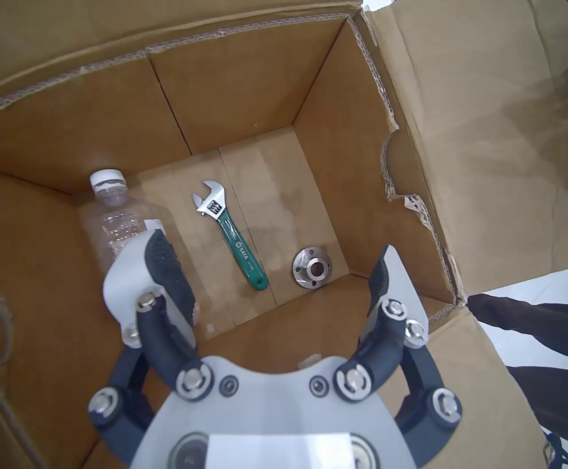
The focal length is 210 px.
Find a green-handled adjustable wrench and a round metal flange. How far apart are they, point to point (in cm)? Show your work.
Green-handled adjustable wrench: at (214, 205), depth ≈ 26.2 cm
Round metal flange: at (312, 263), depth ≈ 27.0 cm
Gap in the image plane ≈ 14.2 cm
Depth gap = 27.0 - 26.2 = 0.8 cm
Straight-line distance = √(gap in the image plane² + depth gap²) = √(14.2² + 0.8²) = 14.2 cm
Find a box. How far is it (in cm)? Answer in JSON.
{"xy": [349, 132], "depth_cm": 19.6}
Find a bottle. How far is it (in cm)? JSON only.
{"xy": [119, 217], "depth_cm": 19.9}
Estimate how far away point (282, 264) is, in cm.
28.3
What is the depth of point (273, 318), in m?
0.255
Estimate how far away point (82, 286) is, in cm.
19.4
